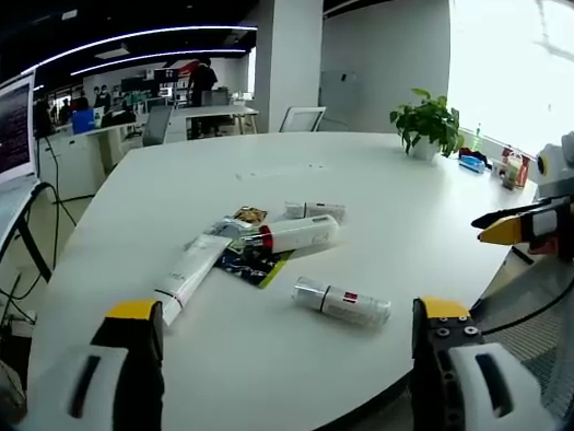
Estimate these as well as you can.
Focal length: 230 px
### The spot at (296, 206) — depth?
1.5 ft.

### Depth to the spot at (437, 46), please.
5.4 ft.

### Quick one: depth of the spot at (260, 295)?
1.0 ft.

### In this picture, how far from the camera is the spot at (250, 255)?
1.2 ft.

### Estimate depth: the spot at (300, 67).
8.5 ft.

